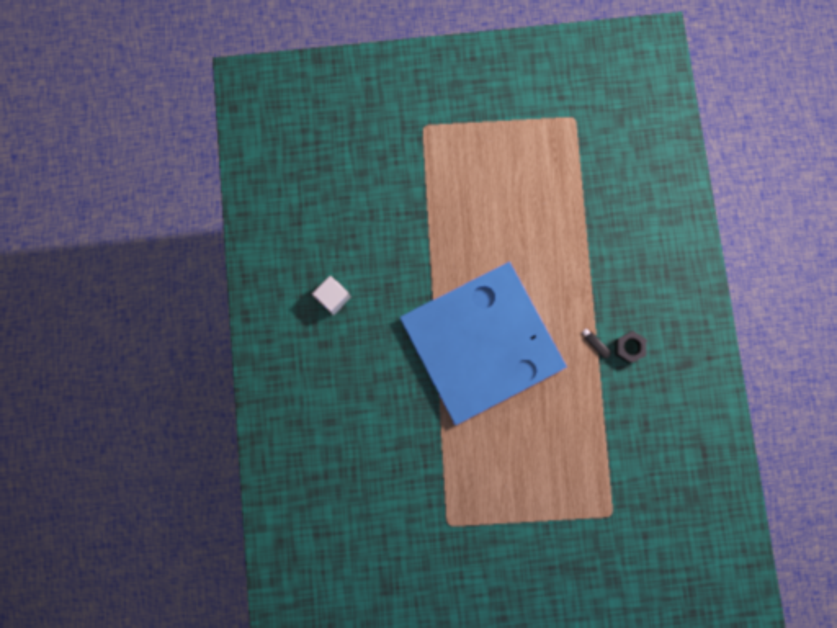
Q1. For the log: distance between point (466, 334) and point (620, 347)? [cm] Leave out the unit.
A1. 21.2

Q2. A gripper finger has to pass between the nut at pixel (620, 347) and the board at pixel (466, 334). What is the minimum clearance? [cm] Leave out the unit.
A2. 7.2

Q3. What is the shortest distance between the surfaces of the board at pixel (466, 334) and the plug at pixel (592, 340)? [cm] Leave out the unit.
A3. 4.3

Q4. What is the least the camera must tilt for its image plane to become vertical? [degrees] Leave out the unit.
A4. 82

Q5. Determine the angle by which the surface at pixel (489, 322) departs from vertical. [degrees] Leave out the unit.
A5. 90

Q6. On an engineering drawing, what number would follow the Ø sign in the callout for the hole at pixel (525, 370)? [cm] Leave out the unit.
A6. 3.0

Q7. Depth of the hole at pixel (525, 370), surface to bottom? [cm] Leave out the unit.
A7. 0.6

